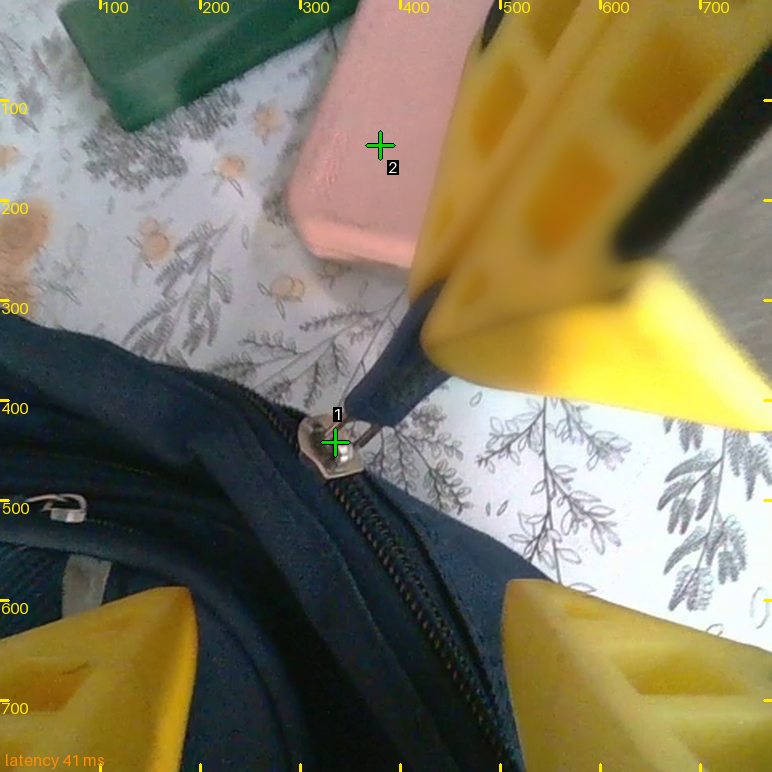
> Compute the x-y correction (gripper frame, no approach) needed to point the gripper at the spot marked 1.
Left 0.2 cm and up 1.5 cm
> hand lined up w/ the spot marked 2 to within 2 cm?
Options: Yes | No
No
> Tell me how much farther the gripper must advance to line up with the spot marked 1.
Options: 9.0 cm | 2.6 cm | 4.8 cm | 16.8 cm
2.6 cm
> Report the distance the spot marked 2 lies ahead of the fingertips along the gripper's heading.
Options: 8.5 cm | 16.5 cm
16.5 cm
